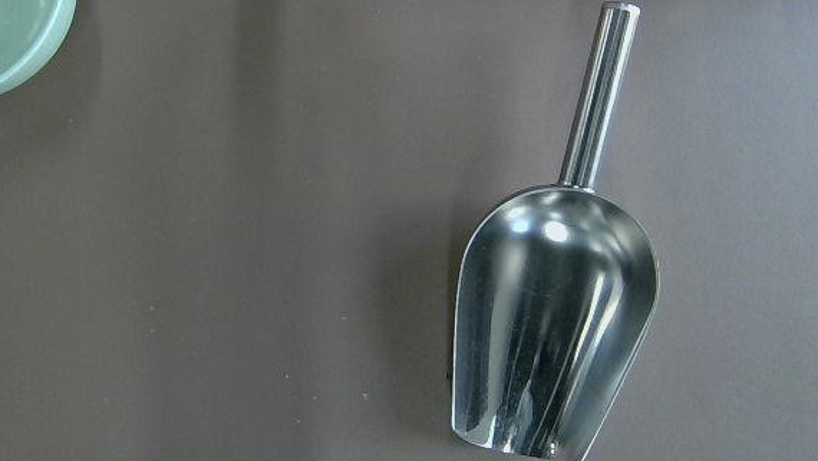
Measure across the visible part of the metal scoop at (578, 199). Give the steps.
Physical size ≈ 23.5 cm
Opposite edges: (515, 453), (627, 4)
Size in pixels = √((627 - 515)² + (453 - 4)²) = 463 px
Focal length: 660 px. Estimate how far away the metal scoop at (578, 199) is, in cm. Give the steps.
Distance from the camera = focal length × physical size / size in pixels = 660 × 23.5 / 463 = 33.5 cm
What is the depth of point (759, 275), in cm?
36.5
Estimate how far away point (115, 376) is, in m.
0.361
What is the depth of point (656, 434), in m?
0.356
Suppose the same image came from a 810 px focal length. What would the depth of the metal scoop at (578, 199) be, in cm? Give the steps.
Distance from the camera = focal length × physical size / size in pixels = 810 × 23.5 / 463 = 41.1 cm
